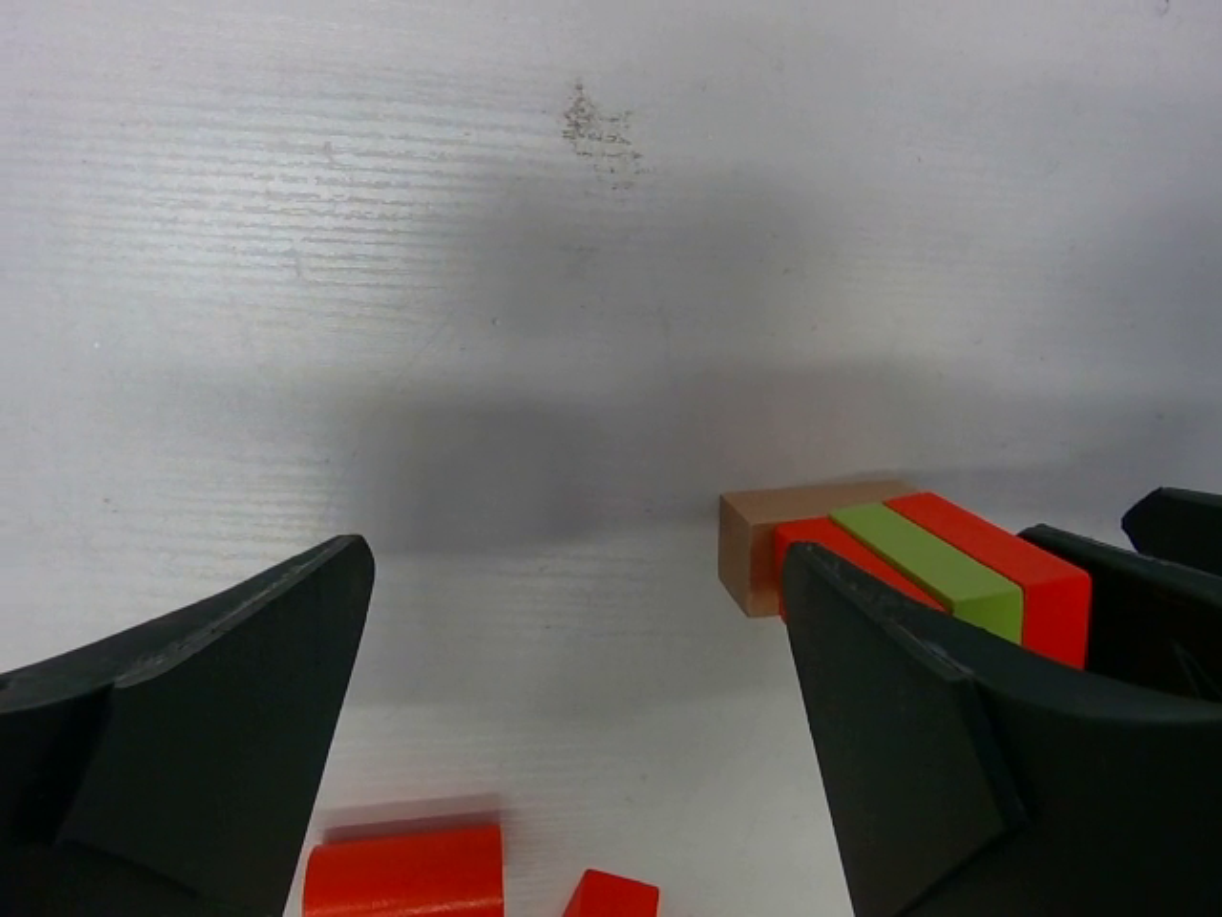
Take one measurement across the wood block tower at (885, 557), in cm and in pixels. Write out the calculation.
True span ≈ 8.0 cm
Edge pixels: (721, 532), (1089, 589)
Apparent span = √((1089 - 721)² + (589 - 532)²) = 372 px
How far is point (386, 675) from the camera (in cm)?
19.2
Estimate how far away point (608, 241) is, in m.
0.171
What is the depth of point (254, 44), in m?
0.150
